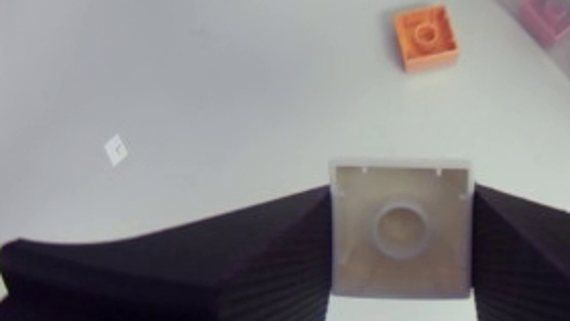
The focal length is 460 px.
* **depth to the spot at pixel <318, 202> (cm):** 9
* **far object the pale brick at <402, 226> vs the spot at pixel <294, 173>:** spot at pixel <294, 173>
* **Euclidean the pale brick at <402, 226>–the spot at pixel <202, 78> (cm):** 23
